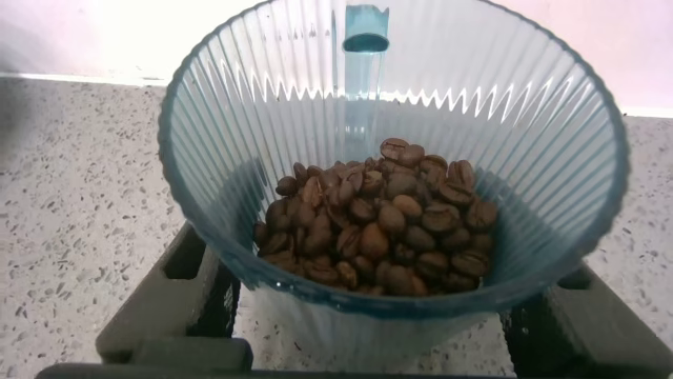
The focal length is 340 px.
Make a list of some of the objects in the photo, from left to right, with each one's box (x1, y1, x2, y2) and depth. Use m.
- brown coffee bean: [335, 261, 359, 290]; 0.103 m
- brown coffee bean: [336, 225, 361, 259]; 0.107 m
- brown coffee bean: [349, 198, 376, 224]; 0.110 m
- brown coffee bean: [352, 256, 375, 283]; 0.104 m
- brown coffee bean: [360, 222, 389, 262]; 0.105 m
- brown coffee bean: [378, 205, 406, 235]; 0.108 m
- brown coffee bean: [404, 225, 435, 253]; 0.107 m
- brown coffee bean: [415, 252, 449, 281]; 0.105 m
- brown coffee bean: [421, 204, 462, 234]; 0.110 m
- brown coffee bean: [441, 227, 470, 253]; 0.108 m
- brown coffee bean: [450, 250, 489, 278]; 0.106 m
- brown coffee bean: [465, 201, 497, 232]; 0.112 m

